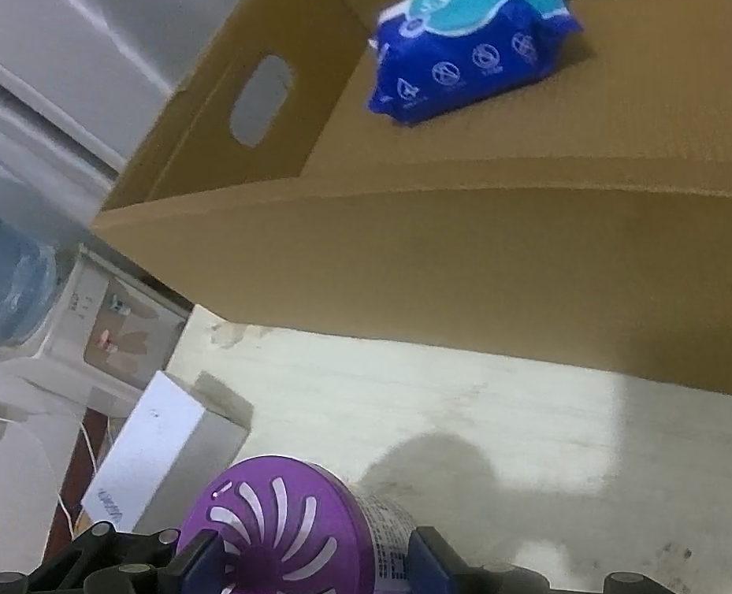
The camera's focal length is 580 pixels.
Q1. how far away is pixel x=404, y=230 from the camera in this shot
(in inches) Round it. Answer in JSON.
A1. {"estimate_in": 7}

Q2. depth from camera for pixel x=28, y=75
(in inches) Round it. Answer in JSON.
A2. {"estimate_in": 22}

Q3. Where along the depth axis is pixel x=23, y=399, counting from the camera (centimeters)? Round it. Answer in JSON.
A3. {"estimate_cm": 120}

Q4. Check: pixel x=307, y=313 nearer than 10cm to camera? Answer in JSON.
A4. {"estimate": false}

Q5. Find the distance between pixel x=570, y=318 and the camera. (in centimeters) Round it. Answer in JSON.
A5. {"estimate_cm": 19}

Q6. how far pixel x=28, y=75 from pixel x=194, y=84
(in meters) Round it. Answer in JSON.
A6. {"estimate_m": 0.38}

